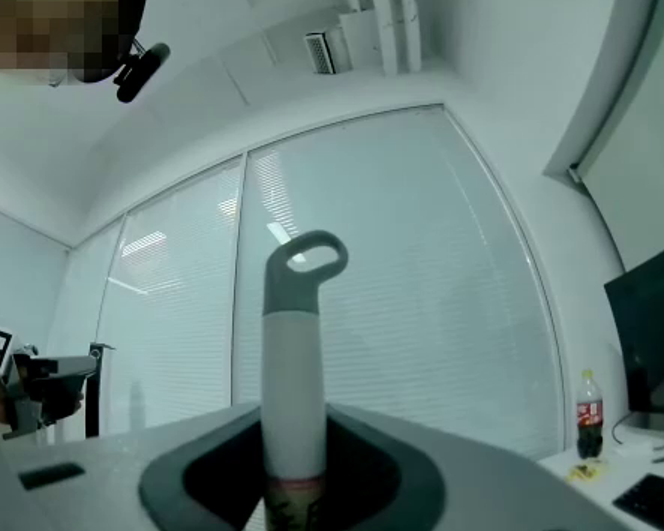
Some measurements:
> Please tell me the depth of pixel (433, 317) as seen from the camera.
687 millimetres.
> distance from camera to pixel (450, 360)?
624 millimetres.
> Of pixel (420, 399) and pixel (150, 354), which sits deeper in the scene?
Pixel (150, 354).
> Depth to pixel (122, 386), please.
817 millimetres.
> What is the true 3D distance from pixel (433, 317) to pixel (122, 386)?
1537 millimetres.
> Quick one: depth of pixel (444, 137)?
970 millimetres.
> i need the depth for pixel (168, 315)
912 millimetres.
